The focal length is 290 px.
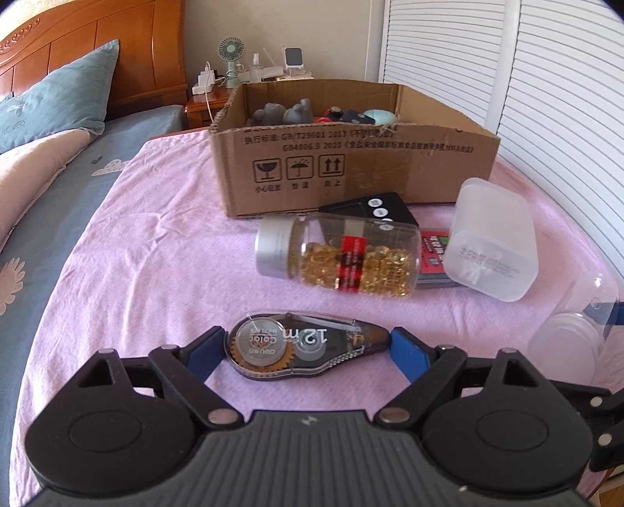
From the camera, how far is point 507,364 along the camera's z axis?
3.01 inches

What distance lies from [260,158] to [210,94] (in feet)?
2.867

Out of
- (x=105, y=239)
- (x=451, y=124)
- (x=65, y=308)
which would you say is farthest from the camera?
(x=451, y=124)

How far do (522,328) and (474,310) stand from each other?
41 millimetres

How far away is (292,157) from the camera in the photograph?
20.1cm

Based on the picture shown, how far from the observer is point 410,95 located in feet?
1.180

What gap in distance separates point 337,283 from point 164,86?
3.563 ft

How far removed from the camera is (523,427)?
0.045 m

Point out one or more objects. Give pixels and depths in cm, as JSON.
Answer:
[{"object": "correction tape dispenser", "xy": [308, 349], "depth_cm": 13.6}, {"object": "capsule bottle", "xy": [339, 257], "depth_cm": 15.3}, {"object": "cardboard box", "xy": [351, 163], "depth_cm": 21.1}, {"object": "pink sheet", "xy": [156, 254], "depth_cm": 20.4}]

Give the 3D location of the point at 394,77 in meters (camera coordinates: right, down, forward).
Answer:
(0.360, -0.780, 1.004)

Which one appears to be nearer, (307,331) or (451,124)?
(307,331)

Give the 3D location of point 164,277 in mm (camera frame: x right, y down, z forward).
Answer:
(-103, 11, 188)

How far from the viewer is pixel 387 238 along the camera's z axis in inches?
6.16

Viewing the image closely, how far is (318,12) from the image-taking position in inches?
35.17

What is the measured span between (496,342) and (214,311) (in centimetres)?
17.9

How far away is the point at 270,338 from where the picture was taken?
138mm

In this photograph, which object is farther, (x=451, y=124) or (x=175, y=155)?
(x=175, y=155)

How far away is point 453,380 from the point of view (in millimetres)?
76
